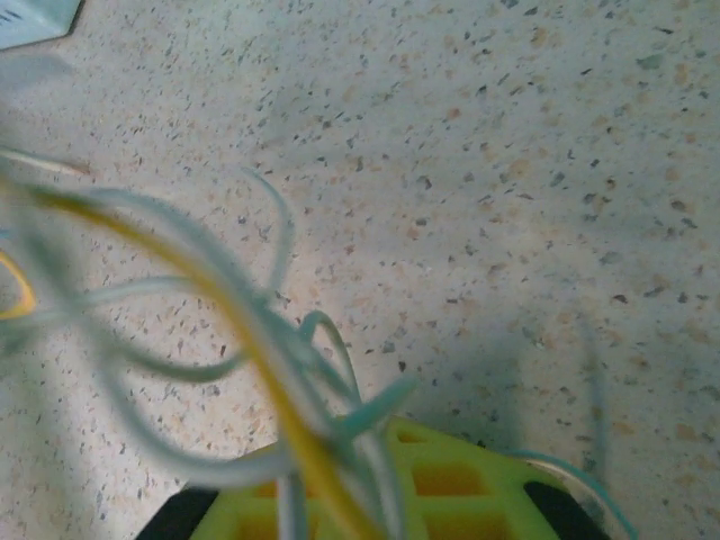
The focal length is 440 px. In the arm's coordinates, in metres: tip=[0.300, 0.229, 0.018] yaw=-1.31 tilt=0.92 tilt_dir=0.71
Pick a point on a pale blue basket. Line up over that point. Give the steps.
Pale blue basket: pixel (28, 21)
Going straight down, the gripper lands at: (385, 437)
Offset right in the image ≈ -0.215 m
Offset up in the image ≈ 0.228 m
Image right, in the arm's axes = (cos(yaw), sin(yaw)) = (cos(-1.31), sin(-1.31)) = (0.258, -0.966)
Image up, in the arm's axes = (-sin(yaw), cos(yaw)) = (0.966, 0.258)
Move = offset right · image right + offset up · image up = -0.215 · (0.258, -0.966) + 0.228 · (0.966, 0.258) = (0.165, 0.267) m
Target = tip + move = (0.300, 0.229) + (0.165, 0.267) = (0.465, 0.496) m
Distance to move = √(0.165² + 0.267²) = 0.314 m
Already lined up (within 0.02 m)? 0.314 ≥ 0.02, so no
